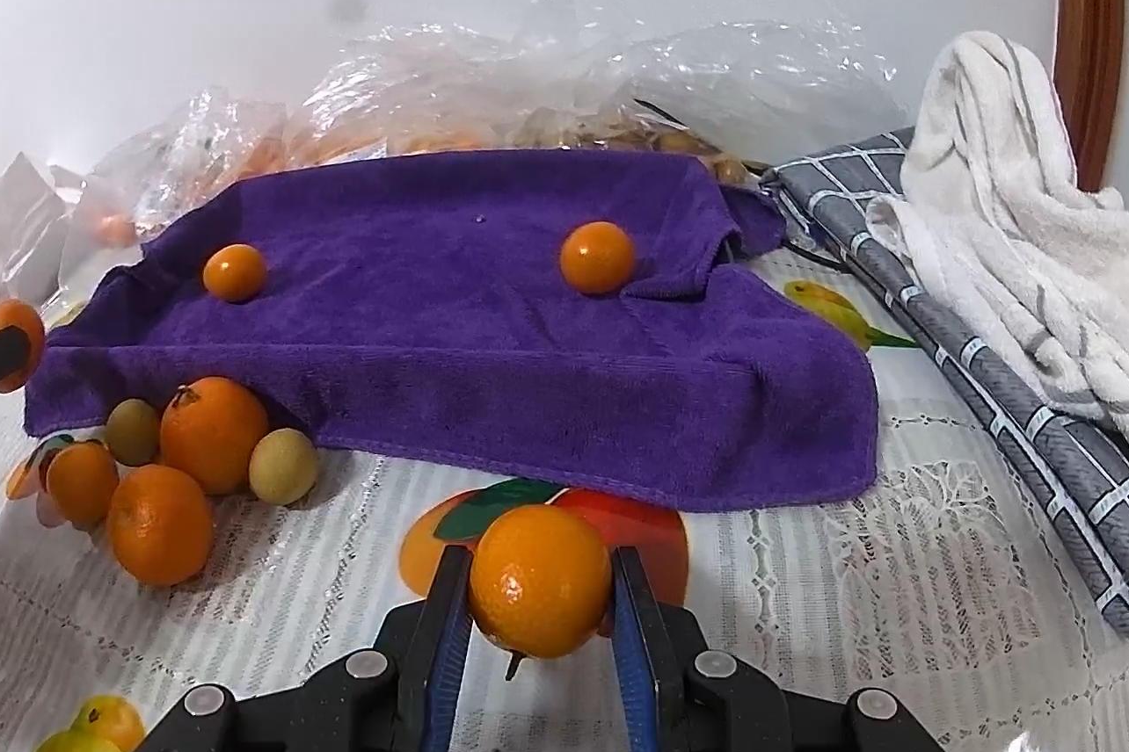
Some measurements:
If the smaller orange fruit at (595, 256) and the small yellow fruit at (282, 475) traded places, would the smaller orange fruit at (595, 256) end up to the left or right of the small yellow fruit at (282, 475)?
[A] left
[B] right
A
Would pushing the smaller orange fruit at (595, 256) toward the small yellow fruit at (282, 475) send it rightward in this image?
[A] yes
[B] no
B
